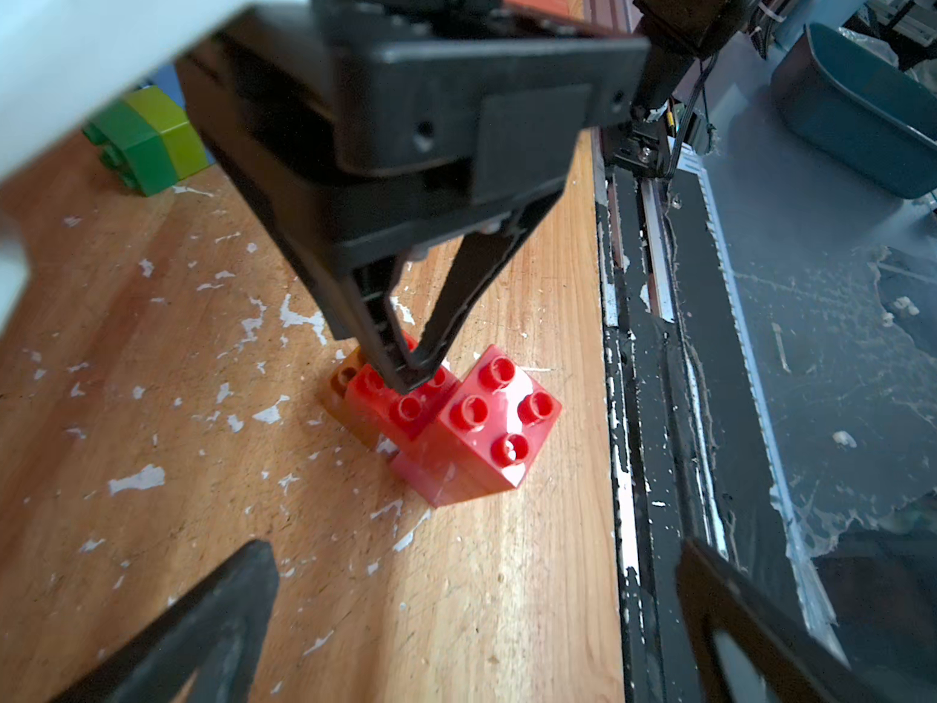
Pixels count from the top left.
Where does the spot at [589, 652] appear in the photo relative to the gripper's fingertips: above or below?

The spot at [589, 652] appears below the gripper's fingertips in the photo.

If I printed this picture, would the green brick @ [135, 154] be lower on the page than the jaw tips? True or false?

False.

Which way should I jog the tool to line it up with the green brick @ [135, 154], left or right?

Easy: left.

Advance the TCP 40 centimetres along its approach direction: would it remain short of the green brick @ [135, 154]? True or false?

False

